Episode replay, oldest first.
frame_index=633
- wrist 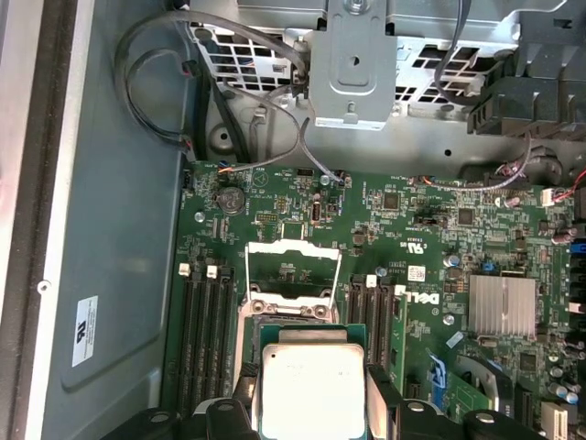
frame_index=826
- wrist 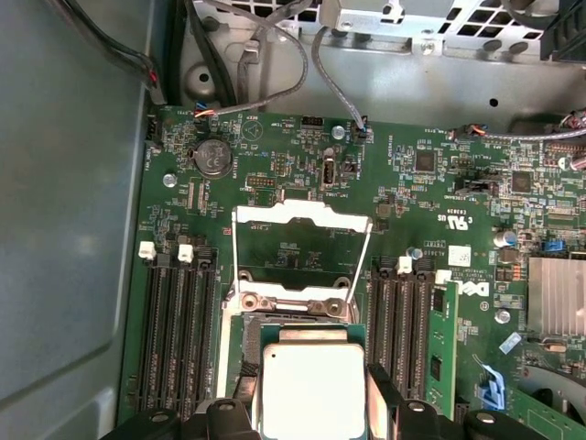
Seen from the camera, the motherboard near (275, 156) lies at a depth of 210 mm.
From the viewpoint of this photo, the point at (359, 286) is 205 mm away.
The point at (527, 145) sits 215 mm from the camera.
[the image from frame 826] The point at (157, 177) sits 207 mm from the camera.
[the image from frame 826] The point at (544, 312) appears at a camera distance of 196 mm.
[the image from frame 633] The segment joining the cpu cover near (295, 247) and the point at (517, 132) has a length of 168 mm.
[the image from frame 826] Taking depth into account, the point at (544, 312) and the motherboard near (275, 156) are 173 mm apart.
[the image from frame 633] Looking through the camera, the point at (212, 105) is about 306 mm away.
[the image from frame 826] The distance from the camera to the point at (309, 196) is 209 mm.
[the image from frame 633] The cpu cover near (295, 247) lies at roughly 278 mm from the camera.
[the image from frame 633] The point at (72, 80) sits 136 mm from the camera.
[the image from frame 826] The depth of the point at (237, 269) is 202 mm.
